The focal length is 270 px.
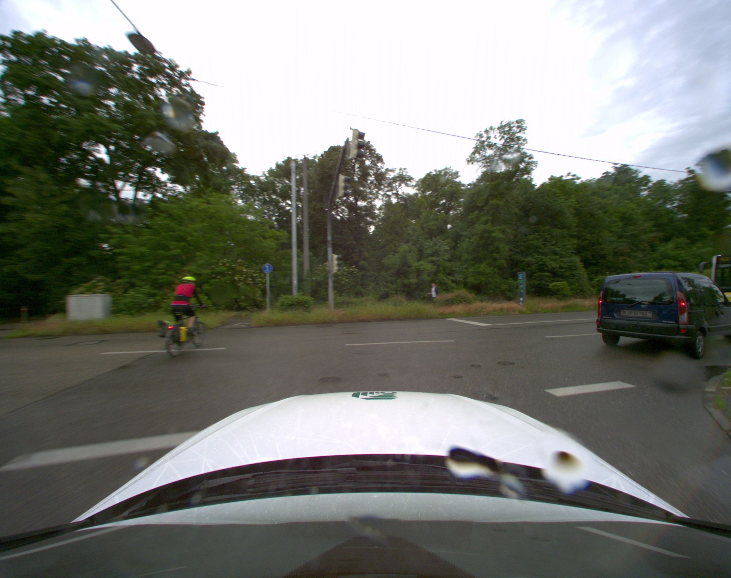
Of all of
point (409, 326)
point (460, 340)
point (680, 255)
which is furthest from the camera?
point (680, 255)

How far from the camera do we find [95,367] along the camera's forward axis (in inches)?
217

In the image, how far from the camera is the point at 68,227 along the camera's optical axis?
53.4 ft

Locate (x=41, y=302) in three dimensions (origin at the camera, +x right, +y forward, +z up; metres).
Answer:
(-26.56, 22.08, -1.24)

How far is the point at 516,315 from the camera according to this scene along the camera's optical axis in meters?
14.4

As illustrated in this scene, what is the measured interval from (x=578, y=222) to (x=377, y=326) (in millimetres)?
26839

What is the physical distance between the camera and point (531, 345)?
6.88 metres

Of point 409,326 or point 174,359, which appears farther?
point 409,326

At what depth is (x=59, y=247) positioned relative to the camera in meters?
15.5

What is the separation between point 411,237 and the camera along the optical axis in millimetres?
32306

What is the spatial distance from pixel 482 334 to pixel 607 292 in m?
3.22

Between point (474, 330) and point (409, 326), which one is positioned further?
point (409, 326)

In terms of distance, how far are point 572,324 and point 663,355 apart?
15.0 feet

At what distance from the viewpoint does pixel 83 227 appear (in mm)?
16943

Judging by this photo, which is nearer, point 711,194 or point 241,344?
point 241,344

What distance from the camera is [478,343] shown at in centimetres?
716

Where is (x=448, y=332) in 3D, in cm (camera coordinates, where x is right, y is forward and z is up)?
(251, 879, -144)

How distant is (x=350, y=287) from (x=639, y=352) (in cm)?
1713

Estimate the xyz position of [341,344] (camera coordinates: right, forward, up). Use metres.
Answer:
(-0.78, 7.40, -1.52)

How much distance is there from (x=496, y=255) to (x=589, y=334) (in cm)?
1361

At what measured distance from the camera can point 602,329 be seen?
6537mm

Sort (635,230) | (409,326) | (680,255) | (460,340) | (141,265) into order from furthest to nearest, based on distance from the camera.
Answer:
(680,255) → (635,230) → (141,265) → (409,326) → (460,340)

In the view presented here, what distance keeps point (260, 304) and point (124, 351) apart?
36.2ft
